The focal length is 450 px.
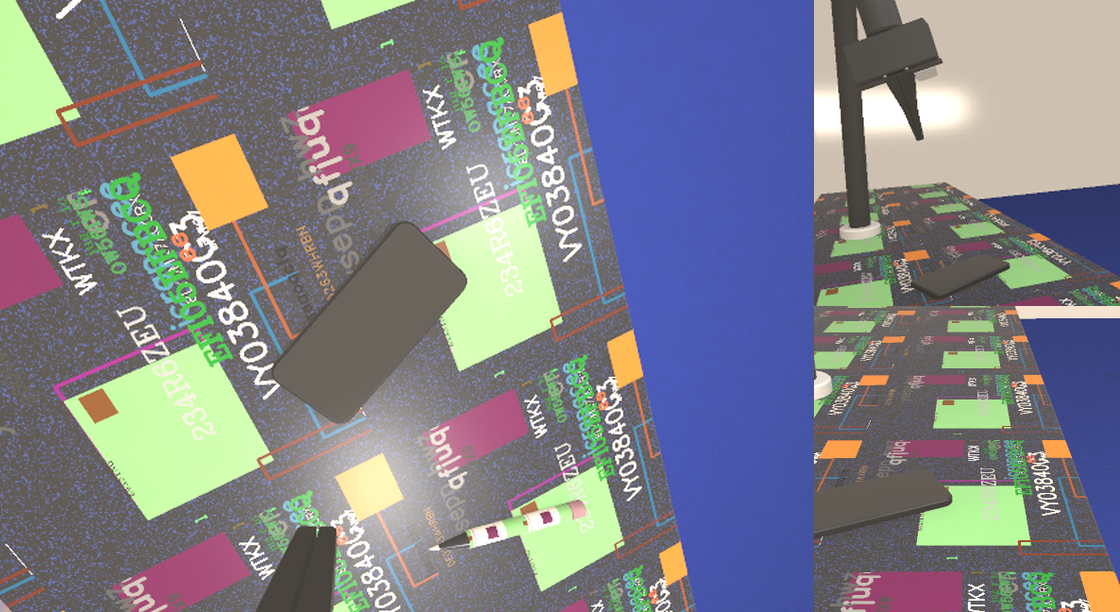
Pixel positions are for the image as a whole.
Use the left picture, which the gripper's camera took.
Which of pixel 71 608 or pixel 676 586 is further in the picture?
pixel 676 586

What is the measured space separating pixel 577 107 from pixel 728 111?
1.295 m

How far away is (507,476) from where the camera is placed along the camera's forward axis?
0.397m

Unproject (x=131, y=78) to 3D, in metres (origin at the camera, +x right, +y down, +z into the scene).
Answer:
(-0.162, -0.133, 0.264)

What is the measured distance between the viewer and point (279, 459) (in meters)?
0.339

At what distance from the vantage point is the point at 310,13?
281 mm

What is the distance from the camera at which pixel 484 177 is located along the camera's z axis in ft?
1.088

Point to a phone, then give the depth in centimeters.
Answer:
[369,323], 32.5 centimeters

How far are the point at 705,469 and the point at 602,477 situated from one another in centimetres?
150.4

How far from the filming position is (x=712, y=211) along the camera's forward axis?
1.349 meters

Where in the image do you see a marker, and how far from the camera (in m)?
(514, 526), 0.395 m

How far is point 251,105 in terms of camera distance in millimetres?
283

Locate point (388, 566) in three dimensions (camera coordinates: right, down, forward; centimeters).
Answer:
(-1.6, 22.6, 38.6)

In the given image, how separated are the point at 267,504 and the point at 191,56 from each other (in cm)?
31.2

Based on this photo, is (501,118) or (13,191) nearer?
(13,191)

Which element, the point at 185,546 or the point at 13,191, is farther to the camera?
the point at 185,546

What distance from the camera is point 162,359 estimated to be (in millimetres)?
303

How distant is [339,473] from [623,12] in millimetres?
1319

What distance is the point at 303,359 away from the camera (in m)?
0.319
